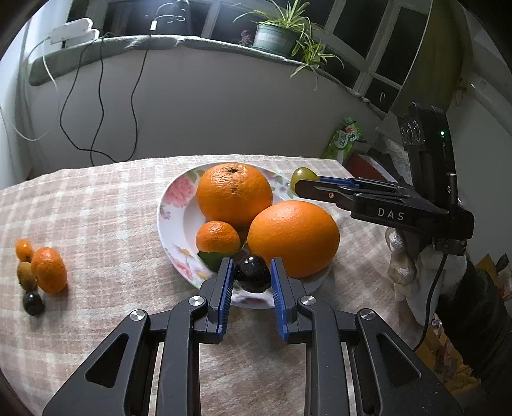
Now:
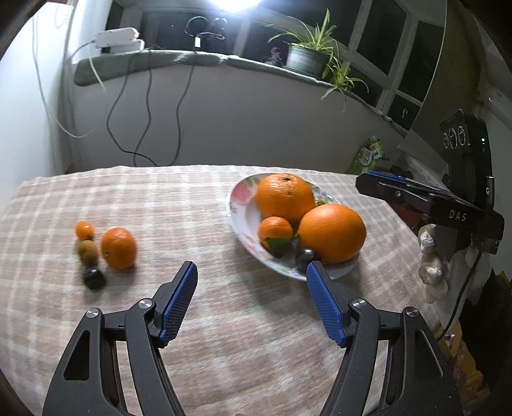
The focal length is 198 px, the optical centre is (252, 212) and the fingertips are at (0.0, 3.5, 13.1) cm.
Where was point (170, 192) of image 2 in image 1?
[107, 195]
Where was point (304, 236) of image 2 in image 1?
[253, 247]
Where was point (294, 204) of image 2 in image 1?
[241, 204]
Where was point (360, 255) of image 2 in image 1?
[335, 257]
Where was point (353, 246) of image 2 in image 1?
[323, 254]
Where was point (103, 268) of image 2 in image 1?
[40, 292]
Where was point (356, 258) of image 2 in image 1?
[329, 267]
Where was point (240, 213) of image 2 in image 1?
[176, 218]
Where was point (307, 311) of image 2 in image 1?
[261, 341]
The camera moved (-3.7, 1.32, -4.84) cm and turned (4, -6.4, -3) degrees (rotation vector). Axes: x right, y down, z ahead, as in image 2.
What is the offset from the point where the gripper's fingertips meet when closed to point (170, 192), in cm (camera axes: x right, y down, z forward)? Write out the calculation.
In image 1: (107, 195)
Lens distortion: too large to triangulate
Depth ≈ 25.8 cm
Right of the camera ≈ -11.3 cm
Down from the camera ≈ -2.9 cm
Offset = (right, down, depth) - fingertips = (-11.3, -2.9, 25.8) - (0.0, 3.5, 13.1) = (-11.3, -6.4, 12.7) cm
If I closed now, would that point be between the fingertips? no
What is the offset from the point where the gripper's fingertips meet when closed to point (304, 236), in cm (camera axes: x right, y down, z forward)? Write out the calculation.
In image 1: (253, 247)
Lens distortion: small
Without the rotation = (253, 247) rotated by (-4, 6.4, 3) degrees = (273, 262)
Shift in x = 273 - 304 = -31 px
Pixels from centre = 273 - 252 = 21 px
Depth = (focal length × move right - pixels from centre × move ahead) / shift = (198 × (-3.7) - 21 × (-4.84)) / (-31) = (-732.6 - (-101.64)) / (-31) = -630.96 / (-31) = 20.4 cm
Right of the camera ≈ 5.5 cm
Down from the camera ≈ 2.6 cm
Offset = (right, down, depth) - fingertips = (5.5, 2.6, 20.4) - (0.0, 3.5, 13.1) = (5.5, -0.9, 7.3) cm
If I closed now, would that point be between the fingertips? no
